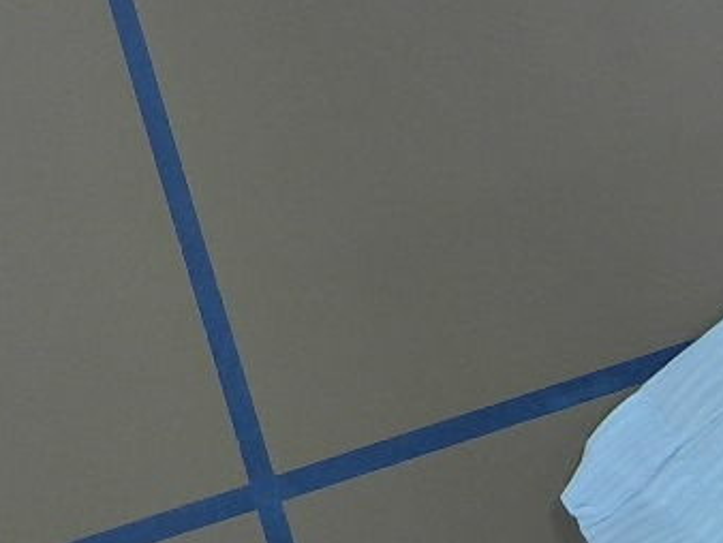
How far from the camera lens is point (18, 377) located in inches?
15.79

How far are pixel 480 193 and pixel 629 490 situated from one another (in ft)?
0.419

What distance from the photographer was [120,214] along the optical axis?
407 millimetres

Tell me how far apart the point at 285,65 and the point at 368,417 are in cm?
14.8

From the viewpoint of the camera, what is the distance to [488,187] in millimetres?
402

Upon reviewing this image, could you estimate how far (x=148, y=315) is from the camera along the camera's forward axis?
0.402 metres

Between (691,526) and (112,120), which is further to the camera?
(112,120)

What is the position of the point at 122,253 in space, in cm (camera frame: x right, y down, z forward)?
(-9.7, -0.8, 40.5)

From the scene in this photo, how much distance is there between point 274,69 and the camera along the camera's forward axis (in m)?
0.411

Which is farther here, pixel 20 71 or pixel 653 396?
pixel 20 71

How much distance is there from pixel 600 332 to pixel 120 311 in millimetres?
191

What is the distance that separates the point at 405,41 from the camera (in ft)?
1.345

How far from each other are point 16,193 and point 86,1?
0.087 meters

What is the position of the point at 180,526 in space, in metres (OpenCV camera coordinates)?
(-0.070, 0.099, 0.393)

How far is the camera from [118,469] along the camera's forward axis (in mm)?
396

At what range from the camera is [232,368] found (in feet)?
1.308

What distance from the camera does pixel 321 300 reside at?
400 mm

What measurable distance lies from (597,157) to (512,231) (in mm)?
47

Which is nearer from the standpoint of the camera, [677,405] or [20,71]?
[677,405]

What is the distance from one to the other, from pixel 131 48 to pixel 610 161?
20.4 centimetres

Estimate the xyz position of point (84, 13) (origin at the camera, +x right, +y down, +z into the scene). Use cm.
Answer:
(-11.8, -10.9, 41.6)
